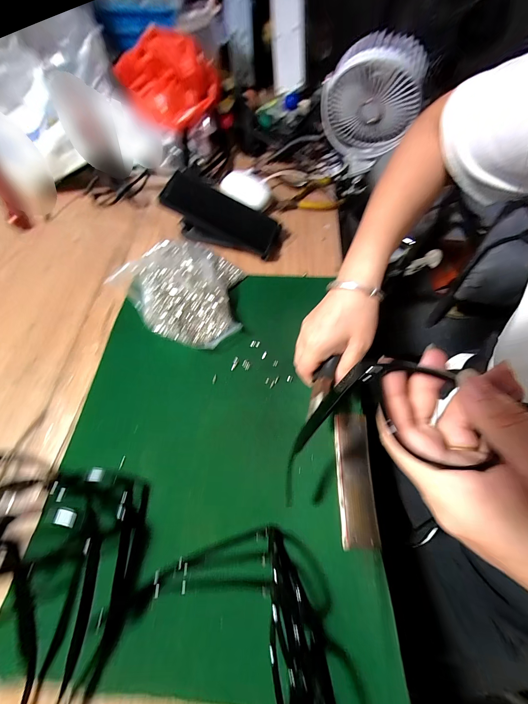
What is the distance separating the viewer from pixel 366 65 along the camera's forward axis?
0.381 metres

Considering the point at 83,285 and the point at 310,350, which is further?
the point at 83,285

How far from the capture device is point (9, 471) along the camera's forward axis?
271mm

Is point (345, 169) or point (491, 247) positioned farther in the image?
point (491, 247)

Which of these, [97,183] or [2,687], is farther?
[97,183]

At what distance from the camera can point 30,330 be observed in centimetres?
34.7

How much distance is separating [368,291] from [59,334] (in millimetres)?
383

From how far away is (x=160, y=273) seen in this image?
352 millimetres

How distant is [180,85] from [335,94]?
278 mm

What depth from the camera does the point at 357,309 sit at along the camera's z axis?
9.28 inches

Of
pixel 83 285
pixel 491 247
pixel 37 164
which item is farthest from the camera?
pixel 491 247

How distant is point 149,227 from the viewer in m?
0.438

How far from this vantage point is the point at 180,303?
33.9cm

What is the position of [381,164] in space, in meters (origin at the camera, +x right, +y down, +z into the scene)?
(0.228, -0.363, 0.504)

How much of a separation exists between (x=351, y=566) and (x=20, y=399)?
1.293 feet

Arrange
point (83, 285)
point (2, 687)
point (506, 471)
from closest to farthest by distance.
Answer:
point (506, 471) < point (2, 687) < point (83, 285)

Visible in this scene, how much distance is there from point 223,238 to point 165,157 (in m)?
0.228

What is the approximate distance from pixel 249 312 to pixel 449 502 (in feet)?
0.947

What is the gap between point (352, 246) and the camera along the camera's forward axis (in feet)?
0.878

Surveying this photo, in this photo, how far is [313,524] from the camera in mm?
246

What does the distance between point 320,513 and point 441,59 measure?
3.201ft

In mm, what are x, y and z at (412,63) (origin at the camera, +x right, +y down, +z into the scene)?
(215, -419, 375)

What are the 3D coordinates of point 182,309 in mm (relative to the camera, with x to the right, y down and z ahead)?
(-105, -55, 338)
